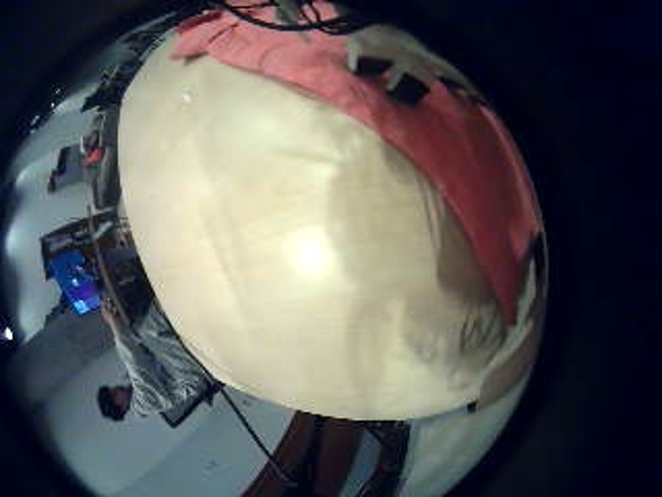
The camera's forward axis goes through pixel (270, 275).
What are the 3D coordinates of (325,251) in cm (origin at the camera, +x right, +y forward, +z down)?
(2.9, 7.7, -1.2)

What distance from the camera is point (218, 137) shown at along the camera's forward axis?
0.255ft

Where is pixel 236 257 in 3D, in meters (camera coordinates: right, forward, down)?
(-0.024, 0.109, -0.013)

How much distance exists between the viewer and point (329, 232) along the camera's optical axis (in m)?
0.073

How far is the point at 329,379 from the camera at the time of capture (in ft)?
0.369

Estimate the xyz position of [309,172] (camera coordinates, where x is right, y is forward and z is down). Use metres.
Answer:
(0.019, 0.065, -0.050)

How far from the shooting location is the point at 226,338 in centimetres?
16.5

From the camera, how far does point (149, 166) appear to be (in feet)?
0.408

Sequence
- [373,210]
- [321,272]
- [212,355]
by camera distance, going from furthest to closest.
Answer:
[212,355] → [321,272] → [373,210]

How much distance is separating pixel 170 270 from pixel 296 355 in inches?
6.75

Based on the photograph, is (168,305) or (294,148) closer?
(294,148)

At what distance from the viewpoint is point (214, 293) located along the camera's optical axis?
0.140m

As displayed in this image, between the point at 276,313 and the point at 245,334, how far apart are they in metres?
0.051

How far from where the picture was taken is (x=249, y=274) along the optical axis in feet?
0.359

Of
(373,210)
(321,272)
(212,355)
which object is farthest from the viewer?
(212,355)

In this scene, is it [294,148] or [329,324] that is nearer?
[294,148]

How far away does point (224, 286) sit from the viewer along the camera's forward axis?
129 millimetres

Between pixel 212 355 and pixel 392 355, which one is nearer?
pixel 392 355

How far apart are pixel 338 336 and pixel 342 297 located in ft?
0.100

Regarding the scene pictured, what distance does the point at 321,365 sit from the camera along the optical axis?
11.0 cm

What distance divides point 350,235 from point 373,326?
2.17 inches

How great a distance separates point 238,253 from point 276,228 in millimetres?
35

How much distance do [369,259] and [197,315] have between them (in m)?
0.188
